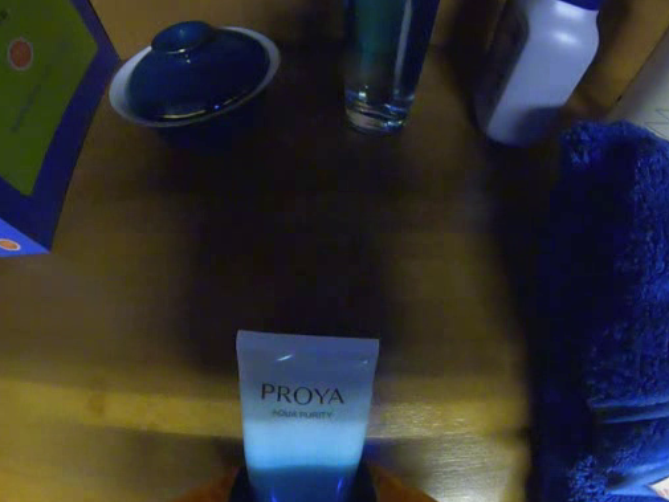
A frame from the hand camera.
The blue cosmetic tube @ (302, 472) is how far from the camera? Give it in centimetres. Just the number.
10.6
camera to the spot at pixel (170, 352) longer than camera to the spot at pixel (529, 216)? (Y/N)
N.
What distance is the wooden countertop @ (44, 391) from the camera at? Give it in centimetres. Just the number.
16.2
Is distance camera to the spot at pixel (115, 359) smaller than 9.4 cm? (Y/N)
N.
In terms of depth, which comes first from the camera: the spot at pixel (178, 401) or the spot at pixel (522, 192)?
spot at pixel (178, 401)
